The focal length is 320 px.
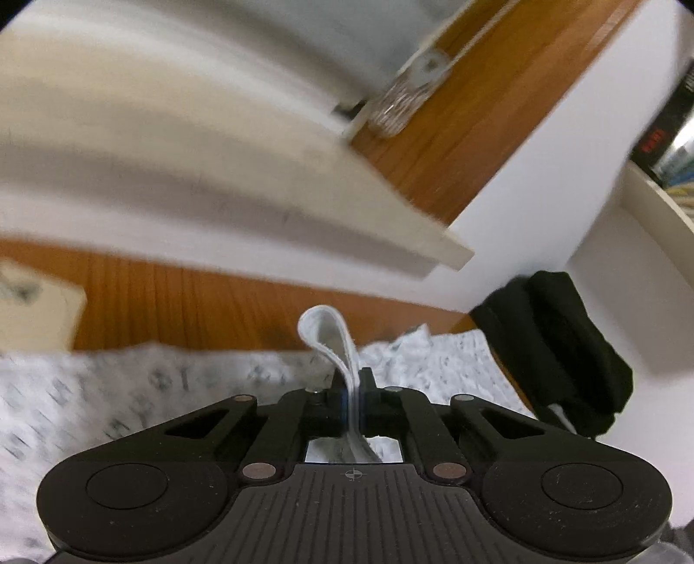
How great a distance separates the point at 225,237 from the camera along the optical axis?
0.731ft

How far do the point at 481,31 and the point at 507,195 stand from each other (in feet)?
0.66

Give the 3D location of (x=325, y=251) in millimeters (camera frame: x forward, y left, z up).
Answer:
(287, 26, 40)

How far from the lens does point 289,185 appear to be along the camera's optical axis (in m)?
0.17

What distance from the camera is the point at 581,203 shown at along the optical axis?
0.48 m

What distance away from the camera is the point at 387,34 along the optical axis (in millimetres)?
215

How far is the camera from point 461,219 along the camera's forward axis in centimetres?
34.6

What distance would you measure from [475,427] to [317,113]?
0.966ft

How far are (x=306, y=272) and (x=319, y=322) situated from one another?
0.13m

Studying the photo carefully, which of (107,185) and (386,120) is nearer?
(107,185)

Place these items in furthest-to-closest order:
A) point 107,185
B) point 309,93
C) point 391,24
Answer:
point 309,93, point 391,24, point 107,185

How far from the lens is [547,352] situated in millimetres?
484

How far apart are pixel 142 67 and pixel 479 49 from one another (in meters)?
0.26

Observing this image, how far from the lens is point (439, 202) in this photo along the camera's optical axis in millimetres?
282

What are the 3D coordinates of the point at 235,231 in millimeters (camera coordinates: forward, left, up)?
(223, 87, 48)

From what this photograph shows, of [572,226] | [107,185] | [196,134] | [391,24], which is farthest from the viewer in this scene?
[572,226]

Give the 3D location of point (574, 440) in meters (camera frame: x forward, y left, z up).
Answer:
(0.062, -0.055, -0.036)

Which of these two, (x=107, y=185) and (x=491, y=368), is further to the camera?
(x=491, y=368)

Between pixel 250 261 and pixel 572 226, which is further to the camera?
pixel 572 226

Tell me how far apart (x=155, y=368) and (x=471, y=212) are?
33.6cm

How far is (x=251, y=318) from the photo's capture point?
0.23m

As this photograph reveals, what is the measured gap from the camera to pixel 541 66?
0.19 metres

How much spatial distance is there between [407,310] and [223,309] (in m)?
0.25
